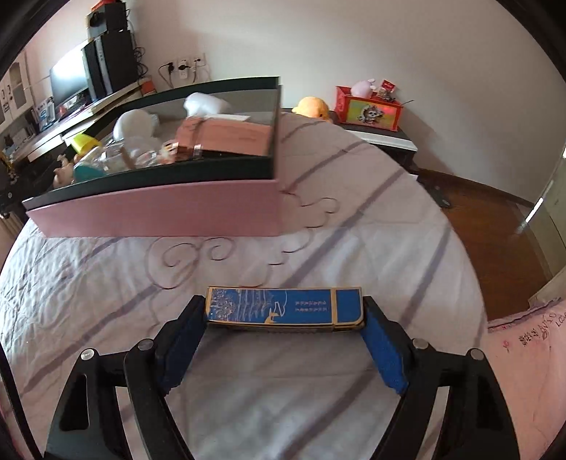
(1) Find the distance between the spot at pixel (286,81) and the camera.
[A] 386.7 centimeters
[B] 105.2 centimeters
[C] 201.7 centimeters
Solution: [B]
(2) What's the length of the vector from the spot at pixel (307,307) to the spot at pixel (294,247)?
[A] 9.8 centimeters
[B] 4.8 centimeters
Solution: [B]
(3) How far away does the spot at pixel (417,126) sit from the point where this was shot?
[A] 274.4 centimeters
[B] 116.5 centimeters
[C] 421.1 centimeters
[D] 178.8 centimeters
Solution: [B]
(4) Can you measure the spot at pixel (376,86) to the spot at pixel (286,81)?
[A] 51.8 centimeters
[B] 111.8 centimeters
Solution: [A]
